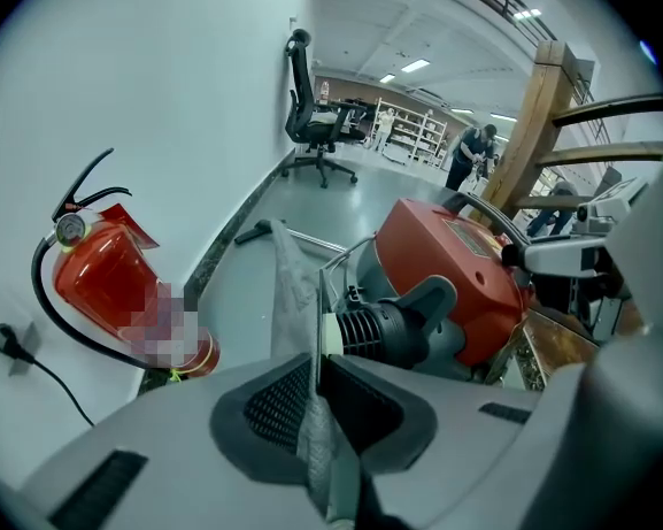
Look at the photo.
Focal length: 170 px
**Give a pixel on the black ribbed hose socket, and its distance along the optical axis in mm.**
(393, 325), 121 mm

**how far the point at (179, 360) from the point at (355, 275)
Roughly is fine.**
374 mm

